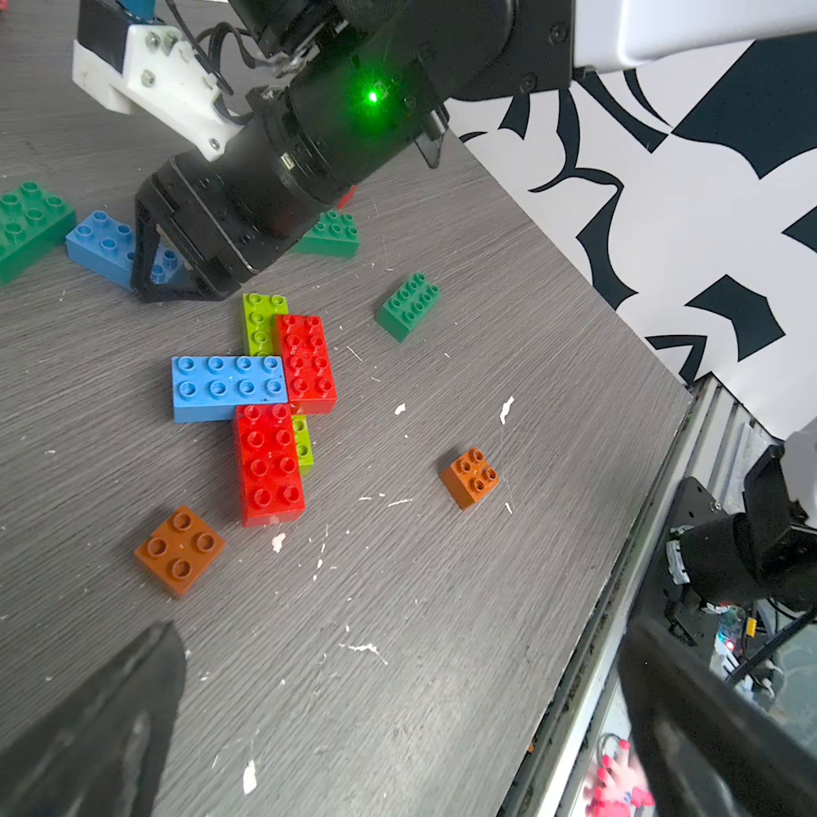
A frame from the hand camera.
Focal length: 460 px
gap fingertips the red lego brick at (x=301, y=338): 24.1 cm
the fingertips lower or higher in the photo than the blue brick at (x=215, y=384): lower
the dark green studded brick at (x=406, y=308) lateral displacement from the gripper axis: right: 1.2 cm
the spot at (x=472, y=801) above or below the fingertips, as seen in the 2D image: below
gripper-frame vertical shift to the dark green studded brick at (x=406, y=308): down: 3.2 cm
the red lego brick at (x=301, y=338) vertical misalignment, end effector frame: down: 2.2 cm
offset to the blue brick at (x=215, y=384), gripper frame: left: 10.4 cm, down: 2.9 cm and forward: 17.9 cm
